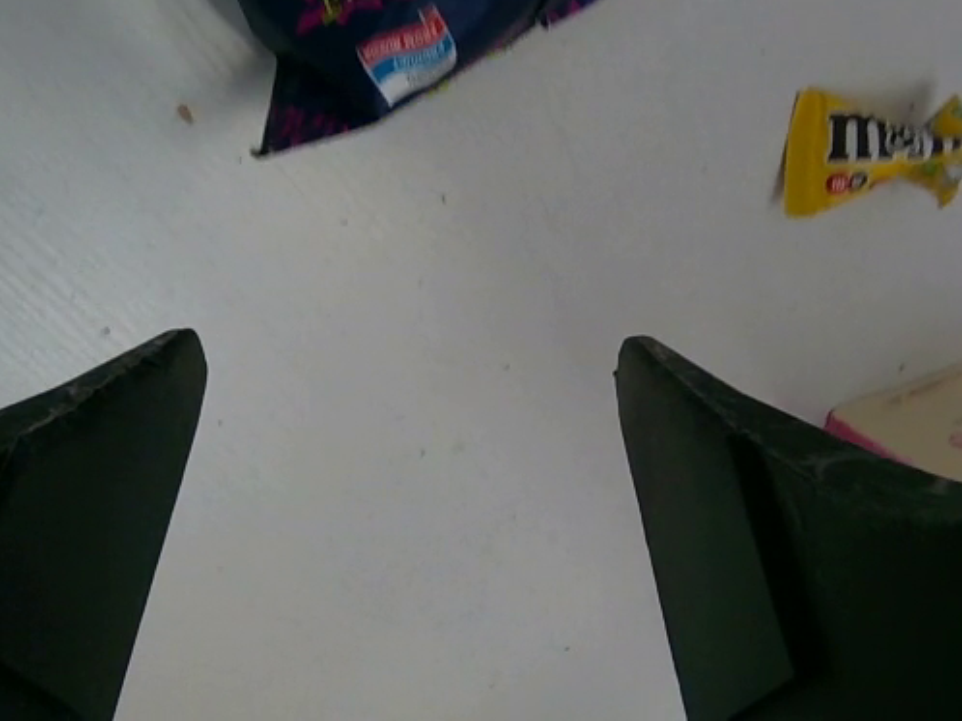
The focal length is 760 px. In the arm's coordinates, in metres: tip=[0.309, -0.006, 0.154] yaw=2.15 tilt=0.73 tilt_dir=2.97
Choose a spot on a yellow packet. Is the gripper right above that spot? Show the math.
Yellow packet: pixel (845, 149)
Where the gripper would land: (209, 184)
Gap right in the picture ≈ 0.314 m
Gap up in the picture ≈ -0.017 m (as if seen from straight overhead; perspective puts the point's pixel above the landing spot)
Picture right, in the arm's axes = (cos(yaw), sin(yaw)) = (cos(2.15), sin(2.15)) = (-0.547, 0.837)
Picture up, in the arm's axes = (-sin(yaw), cos(yaw)) = (-0.837, -0.547)
Move = gap right · picture right + gap up · picture up = 0.314 · (-0.547, 0.837) + (-0.017) · (-0.837, -0.547) = (-0.158, 0.272) m
New position = tip + move = (0.309, -0.006) + (-0.158, 0.272) = (0.151, 0.266) m
Distance to move = √((-0.158)² + 0.272²) = 0.315 m
Lined up (within 0.02 m)? 0.315 ≥ 0.02, so no
